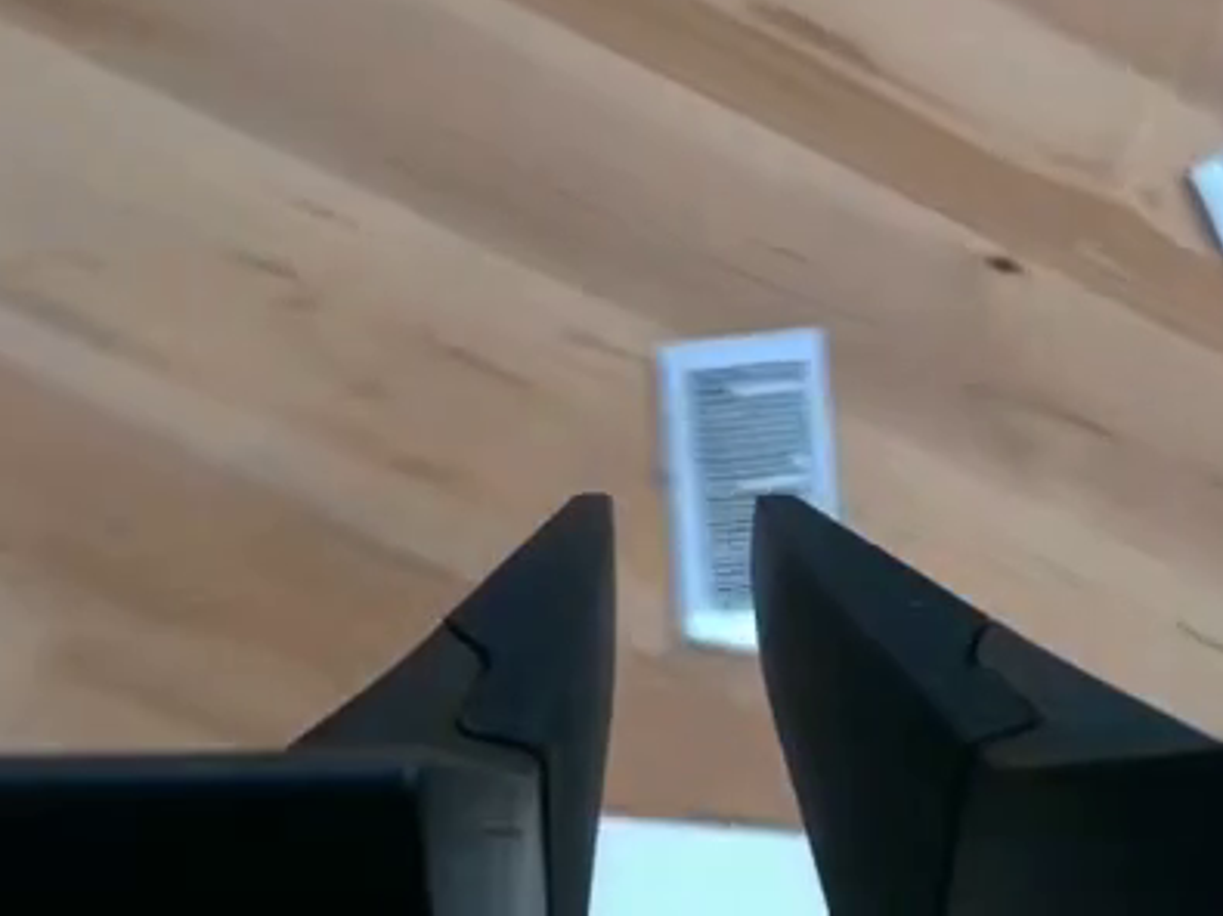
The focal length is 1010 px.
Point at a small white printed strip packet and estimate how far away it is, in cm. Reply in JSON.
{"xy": [747, 459], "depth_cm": 19.9}
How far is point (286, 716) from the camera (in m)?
0.189
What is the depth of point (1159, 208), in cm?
21.0
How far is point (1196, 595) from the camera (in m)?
0.212
